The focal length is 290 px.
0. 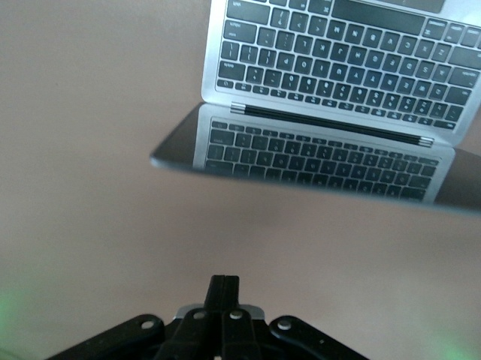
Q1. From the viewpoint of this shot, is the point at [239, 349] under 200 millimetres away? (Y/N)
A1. Y

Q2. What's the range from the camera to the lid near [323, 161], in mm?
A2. 268 millimetres

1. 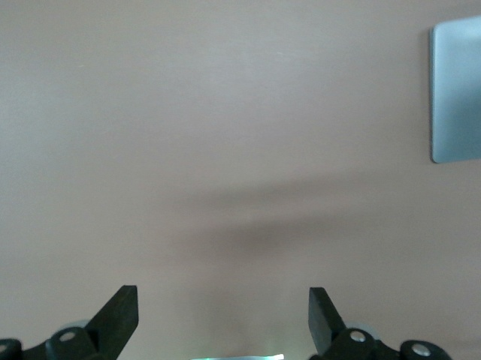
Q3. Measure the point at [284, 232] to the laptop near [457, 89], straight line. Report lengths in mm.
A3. 356 millimetres

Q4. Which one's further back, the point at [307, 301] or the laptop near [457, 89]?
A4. the point at [307, 301]

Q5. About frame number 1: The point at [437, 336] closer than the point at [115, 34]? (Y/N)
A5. N

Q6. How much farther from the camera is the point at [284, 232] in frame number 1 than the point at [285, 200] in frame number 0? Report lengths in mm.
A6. 160 millimetres

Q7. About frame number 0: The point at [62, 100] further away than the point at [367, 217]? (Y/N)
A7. N

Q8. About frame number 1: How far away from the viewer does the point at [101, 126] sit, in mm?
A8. 503 millimetres

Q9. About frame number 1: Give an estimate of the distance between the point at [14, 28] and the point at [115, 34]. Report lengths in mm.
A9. 169 millimetres

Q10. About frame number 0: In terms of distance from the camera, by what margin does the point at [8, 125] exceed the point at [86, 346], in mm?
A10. 222 millimetres

